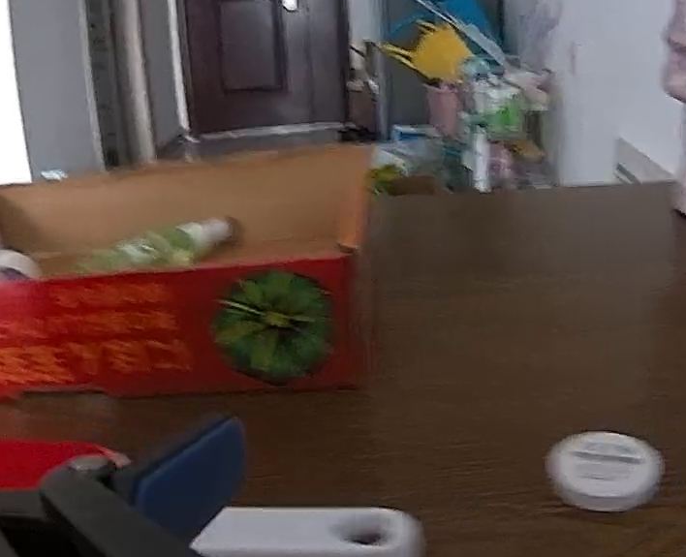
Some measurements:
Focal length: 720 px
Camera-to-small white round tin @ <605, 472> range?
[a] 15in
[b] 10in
[b]

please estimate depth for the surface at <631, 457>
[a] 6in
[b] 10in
[b]

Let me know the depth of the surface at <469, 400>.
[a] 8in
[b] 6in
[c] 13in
[c]

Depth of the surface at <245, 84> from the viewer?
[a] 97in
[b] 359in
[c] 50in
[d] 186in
[d]

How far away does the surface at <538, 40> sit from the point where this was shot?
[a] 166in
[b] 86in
[b]

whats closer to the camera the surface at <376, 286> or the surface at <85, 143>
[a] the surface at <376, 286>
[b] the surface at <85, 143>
[a]

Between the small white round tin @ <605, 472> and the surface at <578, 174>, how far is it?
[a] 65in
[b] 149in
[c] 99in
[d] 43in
[a]

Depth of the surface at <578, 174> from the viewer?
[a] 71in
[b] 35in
[a]

